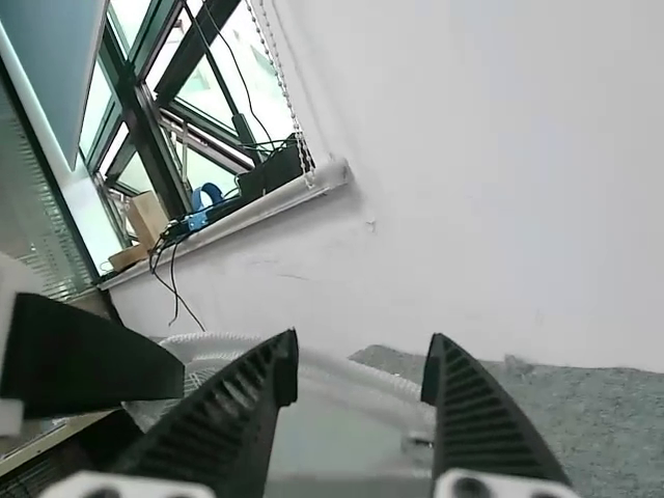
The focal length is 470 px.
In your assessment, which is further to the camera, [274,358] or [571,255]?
[571,255]

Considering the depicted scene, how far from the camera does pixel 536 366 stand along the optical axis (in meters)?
0.456

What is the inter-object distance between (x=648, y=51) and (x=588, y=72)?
41 millimetres

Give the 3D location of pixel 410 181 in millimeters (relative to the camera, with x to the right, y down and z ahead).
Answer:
(76, -76, 514)

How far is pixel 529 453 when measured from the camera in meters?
0.080

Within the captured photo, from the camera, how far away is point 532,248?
1.451ft

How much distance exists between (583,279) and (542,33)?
0.209 metres

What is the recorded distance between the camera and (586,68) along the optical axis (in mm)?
348

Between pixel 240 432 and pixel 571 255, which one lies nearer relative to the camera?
pixel 240 432

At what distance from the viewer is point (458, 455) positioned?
0.269ft

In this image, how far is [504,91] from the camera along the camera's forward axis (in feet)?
1.312

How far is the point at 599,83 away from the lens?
34.6cm

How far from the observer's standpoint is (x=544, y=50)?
36.4 cm

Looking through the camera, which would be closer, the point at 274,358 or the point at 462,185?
the point at 274,358

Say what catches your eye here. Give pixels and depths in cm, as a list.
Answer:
- wall (498, 156): 42.7 cm

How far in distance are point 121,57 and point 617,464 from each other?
1.242 metres

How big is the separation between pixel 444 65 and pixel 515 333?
0.902 ft

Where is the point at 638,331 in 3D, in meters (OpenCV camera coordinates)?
(0.246, 0.068, 0.388)
